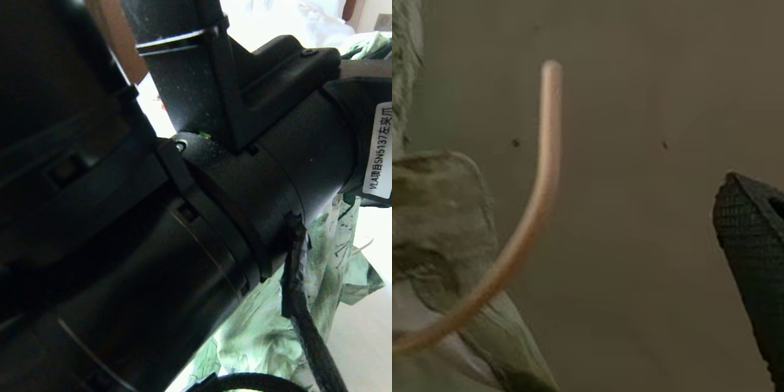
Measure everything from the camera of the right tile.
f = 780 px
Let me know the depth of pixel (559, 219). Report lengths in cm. Approx. 31.2cm
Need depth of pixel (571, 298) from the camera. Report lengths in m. Approx. 0.323m
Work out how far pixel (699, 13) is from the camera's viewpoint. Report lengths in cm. Approx. 29.0cm
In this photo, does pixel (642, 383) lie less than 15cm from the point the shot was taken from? No
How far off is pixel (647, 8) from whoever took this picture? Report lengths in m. Approx. 0.296m
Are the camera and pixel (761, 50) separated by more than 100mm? Yes
